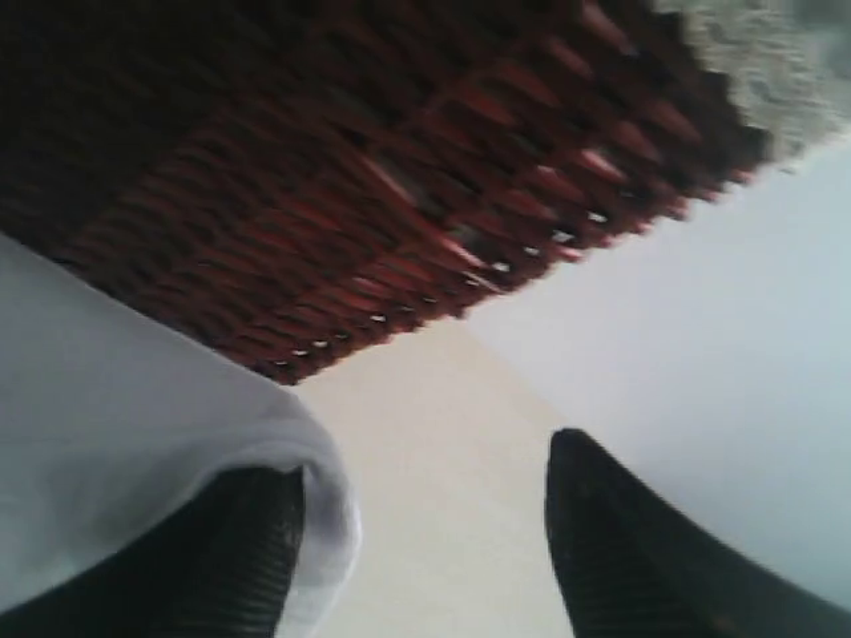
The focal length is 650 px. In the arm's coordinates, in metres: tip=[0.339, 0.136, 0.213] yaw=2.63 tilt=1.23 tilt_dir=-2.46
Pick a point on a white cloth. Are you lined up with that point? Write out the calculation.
White cloth: pixel (781, 49)
Going straight down, the gripper lands: below the picture
Error right in the picture ≈ 0.059 m
Error up in the picture ≈ 0.123 m
Picture right, in the arm's axes = (cos(yaw), sin(yaw)) = (cos(2.63), sin(2.63)) = (-0.872, 0.490)
Picture up, in the arm's axes = (-sin(yaw), cos(yaw)) = (-0.490, -0.872)
Move = error right * picture right + error up * picture up = 0.059 * (-0.872, 0.490) + 0.123 * (-0.490, -0.872) = (-0.112, -0.078) m
Target = tip + move = (0.339, 0.136) + (-0.112, -0.078) = (0.227, 0.058) m
Distance to move = sqrt((-0.112)^2 + (-0.078)^2) = 0.136 m
Lined up (within 0.02 m)? 0.136 >= 0.02, so no
